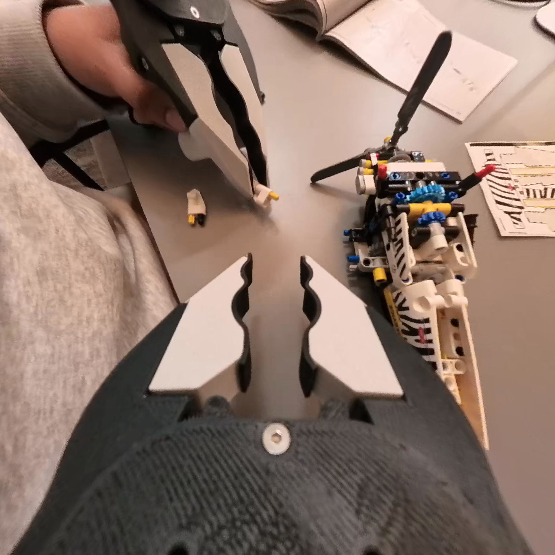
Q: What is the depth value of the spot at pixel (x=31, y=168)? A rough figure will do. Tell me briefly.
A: Somewhere near 154 millimeters.
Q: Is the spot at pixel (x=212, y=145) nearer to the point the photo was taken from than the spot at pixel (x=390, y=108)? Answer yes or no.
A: yes
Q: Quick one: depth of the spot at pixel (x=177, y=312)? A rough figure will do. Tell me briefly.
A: Its depth is about 89 millimeters.
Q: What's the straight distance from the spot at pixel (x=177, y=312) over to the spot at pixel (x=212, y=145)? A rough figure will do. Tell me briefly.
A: Just about 132 millimeters.
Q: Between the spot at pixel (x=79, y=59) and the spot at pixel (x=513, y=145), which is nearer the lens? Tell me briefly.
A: the spot at pixel (x=79, y=59)
